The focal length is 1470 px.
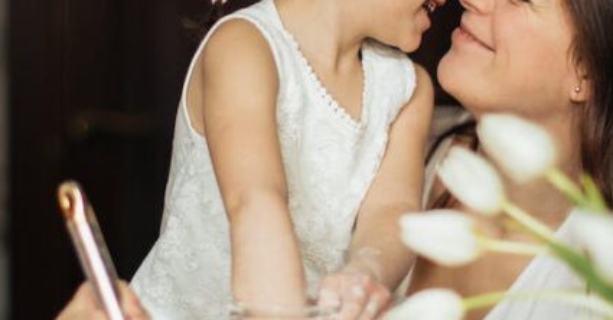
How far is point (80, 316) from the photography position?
4.05 ft

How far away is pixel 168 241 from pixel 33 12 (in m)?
1.75

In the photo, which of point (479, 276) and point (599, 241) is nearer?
point (599, 241)

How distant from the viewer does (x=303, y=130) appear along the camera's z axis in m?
1.74

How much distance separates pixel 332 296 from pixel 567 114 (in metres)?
0.68

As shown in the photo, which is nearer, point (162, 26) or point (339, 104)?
point (339, 104)

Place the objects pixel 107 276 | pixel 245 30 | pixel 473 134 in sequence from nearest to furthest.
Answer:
pixel 107 276 → pixel 245 30 → pixel 473 134

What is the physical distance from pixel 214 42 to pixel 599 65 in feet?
1.50

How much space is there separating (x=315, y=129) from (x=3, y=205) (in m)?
1.98

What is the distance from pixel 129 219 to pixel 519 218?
2634 mm

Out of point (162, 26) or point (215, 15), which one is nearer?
point (215, 15)

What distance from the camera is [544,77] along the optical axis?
1749 mm

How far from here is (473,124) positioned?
2.06 m

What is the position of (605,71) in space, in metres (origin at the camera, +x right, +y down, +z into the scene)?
(0.35, -0.10, 1.72)

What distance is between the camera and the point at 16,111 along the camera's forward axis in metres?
3.41

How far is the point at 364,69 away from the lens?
1833 millimetres

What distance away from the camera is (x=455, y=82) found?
5.69 ft

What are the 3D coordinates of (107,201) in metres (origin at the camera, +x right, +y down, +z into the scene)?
(-0.46, 0.10, 3.44)

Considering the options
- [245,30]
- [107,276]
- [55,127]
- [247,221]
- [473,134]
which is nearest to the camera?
[107,276]

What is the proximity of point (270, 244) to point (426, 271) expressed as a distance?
0.55m

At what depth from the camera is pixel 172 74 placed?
3.48m

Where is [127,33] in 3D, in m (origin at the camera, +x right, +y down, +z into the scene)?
(-0.42, -0.30, 3.45)

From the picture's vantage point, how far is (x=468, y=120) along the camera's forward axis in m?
2.10
